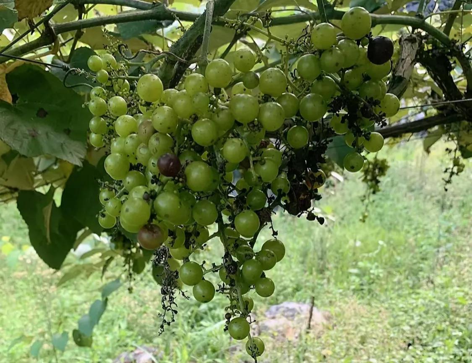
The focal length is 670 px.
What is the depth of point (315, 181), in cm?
40.3
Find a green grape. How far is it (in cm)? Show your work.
Position in the image: (356, 23)
Opposite edges: (350, 38), (362, 7)
Size in the image = √((362 − 350)² + (38 − 7)²) = 33 px
Physical size ≈ 1.8 cm
Depth = focal length × physical size / size in the image = 670 × 1.8 / 33 = 36.5 cm
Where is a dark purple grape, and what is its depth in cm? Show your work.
Position in the image: (380, 50)
Opposite edges: (373, 63), (386, 37)
Size in the image = √((386 − 373)² + (63 − 37)²) = 29 px
Physical size ≈ 1.6 cm
Depth = focal length × physical size / size in the image = 670 × 1.6 / 29 = 37.0 cm
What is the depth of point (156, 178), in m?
0.331
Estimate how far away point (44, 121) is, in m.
0.510
